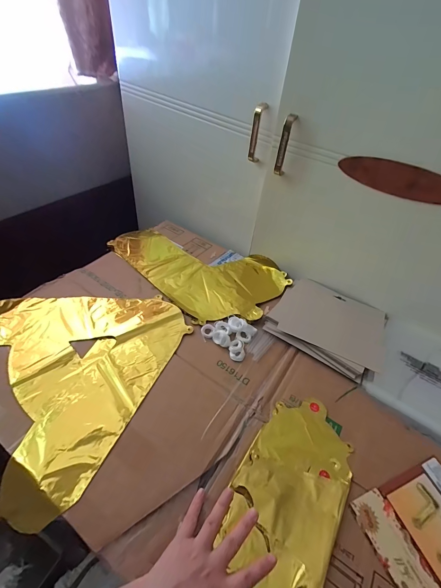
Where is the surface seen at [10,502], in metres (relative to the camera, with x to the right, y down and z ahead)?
(-0.261, 0.259, 0.361)

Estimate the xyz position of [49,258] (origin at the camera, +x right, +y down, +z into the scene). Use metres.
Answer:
(-0.533, -0.112, 0.906)

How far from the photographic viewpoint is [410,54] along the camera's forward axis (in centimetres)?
57.6

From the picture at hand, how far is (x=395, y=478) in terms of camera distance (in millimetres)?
406

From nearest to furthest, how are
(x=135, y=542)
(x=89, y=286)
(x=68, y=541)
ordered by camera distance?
1. (x=135, y=542)
2. (x=89, y=286)
3. (x=68, y=541)

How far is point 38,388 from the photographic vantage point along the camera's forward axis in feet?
1.476

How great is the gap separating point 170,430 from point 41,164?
1004 mm

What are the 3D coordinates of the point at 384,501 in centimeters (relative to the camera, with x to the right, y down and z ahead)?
(21.9, 27.7, 38.6)

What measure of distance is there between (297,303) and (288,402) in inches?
8.58

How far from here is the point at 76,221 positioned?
926mm

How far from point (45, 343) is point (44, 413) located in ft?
0.415

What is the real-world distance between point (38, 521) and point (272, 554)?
0.281m

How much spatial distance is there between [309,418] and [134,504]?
0.893 ft

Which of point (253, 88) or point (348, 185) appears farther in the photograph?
point (253, 88)

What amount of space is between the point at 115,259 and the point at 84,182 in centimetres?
75.1

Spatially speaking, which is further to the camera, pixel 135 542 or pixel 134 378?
pixel 134 378

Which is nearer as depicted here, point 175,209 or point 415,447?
point 415,447

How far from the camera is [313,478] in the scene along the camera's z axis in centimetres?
39.4

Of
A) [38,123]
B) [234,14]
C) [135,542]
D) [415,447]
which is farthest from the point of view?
[234,14]

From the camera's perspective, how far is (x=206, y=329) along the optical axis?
55.2 cm

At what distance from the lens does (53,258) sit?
915 millimetres

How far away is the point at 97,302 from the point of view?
572mm

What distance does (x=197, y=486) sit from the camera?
0.383m
